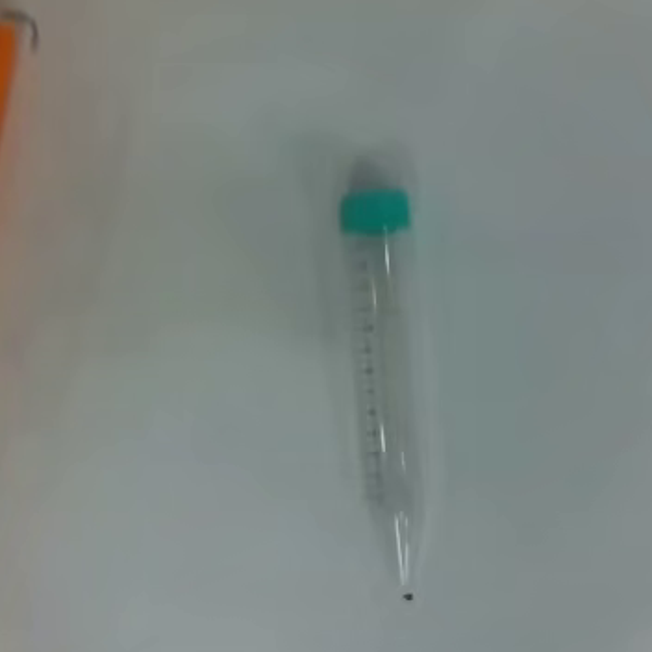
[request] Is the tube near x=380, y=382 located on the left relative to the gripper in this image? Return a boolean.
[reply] false
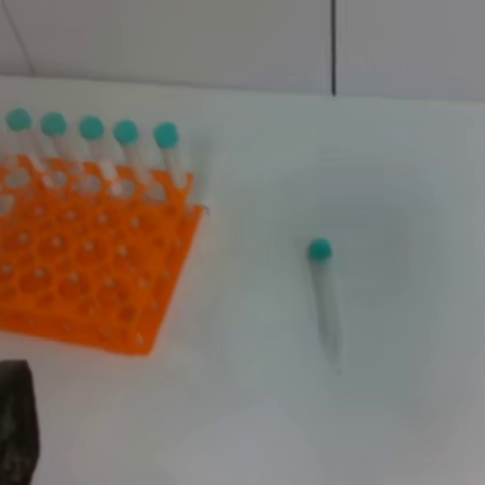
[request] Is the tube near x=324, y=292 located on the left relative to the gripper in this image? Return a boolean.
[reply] false
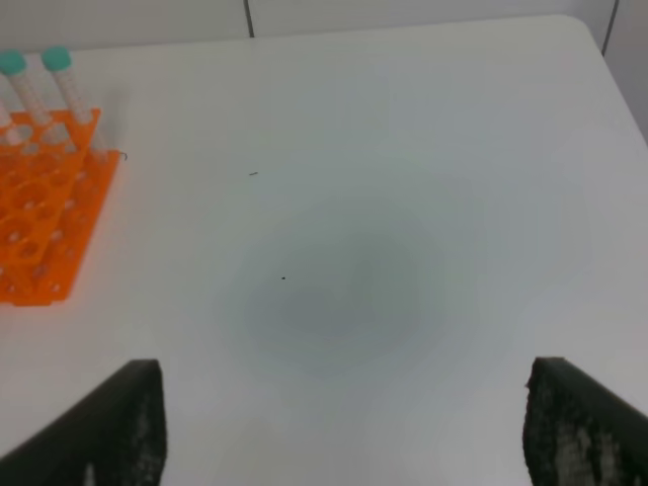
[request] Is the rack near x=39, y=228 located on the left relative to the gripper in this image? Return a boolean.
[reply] true
